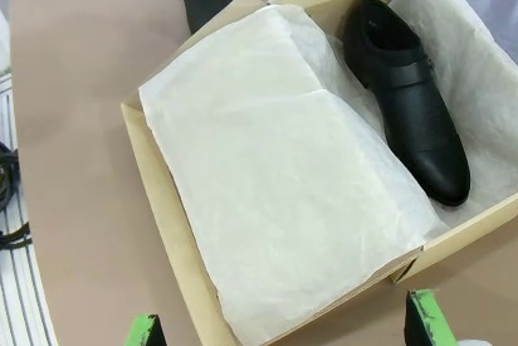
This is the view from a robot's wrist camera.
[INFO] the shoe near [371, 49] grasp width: 6 cm.
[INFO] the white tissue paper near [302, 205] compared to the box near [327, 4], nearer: The white tissue paper.
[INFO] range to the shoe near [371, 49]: 46 cm.
